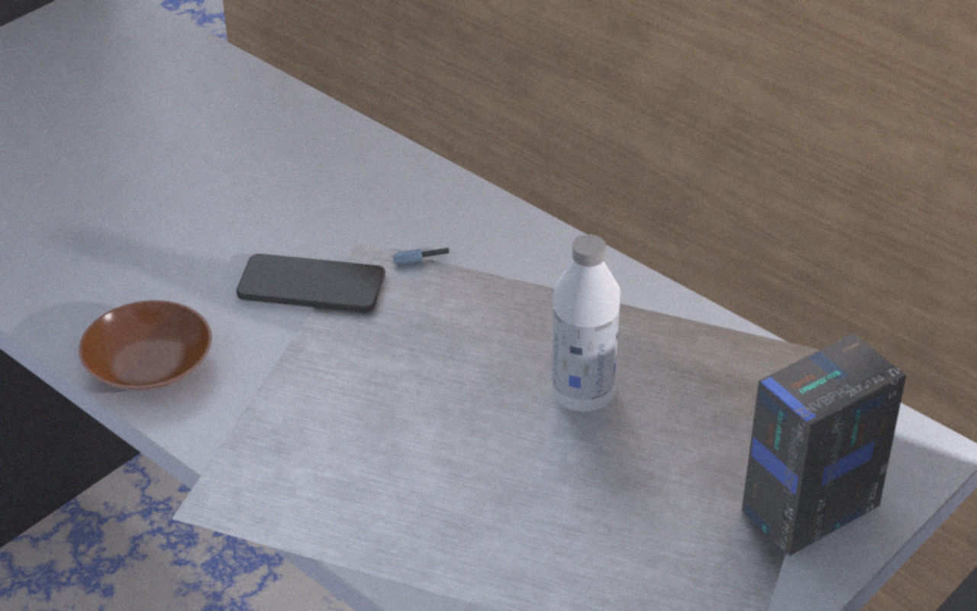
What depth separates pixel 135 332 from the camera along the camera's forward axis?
1765 mm

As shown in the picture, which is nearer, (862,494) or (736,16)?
(862,494)

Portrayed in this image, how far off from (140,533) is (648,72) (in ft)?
3.713

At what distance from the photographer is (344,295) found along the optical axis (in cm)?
180.7

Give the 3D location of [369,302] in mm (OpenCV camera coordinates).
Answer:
(-120, -3, 1798)

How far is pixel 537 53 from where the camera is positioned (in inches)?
83.29

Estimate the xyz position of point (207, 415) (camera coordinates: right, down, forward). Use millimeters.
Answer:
(-265, 103, 1687)

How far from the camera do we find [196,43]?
7.165 feet

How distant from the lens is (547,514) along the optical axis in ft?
5.213

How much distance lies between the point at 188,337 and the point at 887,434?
68.0 cm

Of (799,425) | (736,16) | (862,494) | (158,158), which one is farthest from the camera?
(158,158)

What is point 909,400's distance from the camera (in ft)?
6.486

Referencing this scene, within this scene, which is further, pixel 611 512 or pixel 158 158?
pixel 158 158

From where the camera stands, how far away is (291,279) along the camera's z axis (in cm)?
182.6

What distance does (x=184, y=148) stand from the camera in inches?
79.36

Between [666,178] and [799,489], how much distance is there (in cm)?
64.8

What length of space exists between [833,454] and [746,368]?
0.823 feet
